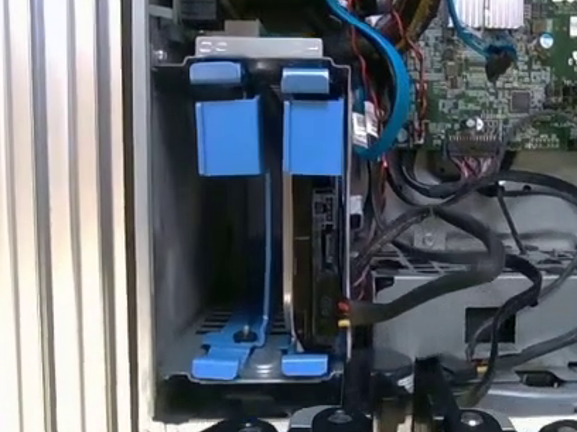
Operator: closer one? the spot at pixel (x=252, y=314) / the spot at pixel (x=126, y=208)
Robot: spot at pixel (x=126, y=208)
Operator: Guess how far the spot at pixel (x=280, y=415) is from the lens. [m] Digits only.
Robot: 0.203
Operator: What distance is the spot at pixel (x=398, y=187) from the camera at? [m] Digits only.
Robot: 0.334
